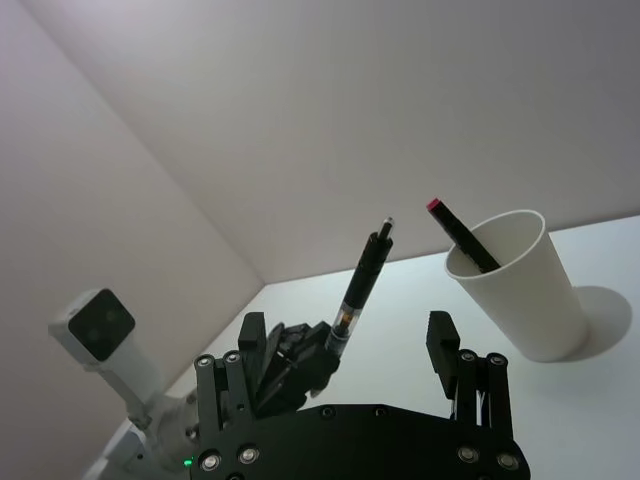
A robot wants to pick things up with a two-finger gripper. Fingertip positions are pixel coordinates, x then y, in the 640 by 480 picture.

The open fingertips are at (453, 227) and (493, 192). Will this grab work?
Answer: No

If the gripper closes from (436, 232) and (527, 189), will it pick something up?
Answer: Yes

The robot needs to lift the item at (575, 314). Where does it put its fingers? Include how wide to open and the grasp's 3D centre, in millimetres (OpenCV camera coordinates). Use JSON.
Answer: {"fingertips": [[445, 247], [542, 204]], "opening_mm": 90, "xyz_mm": [152, -11, 352]}

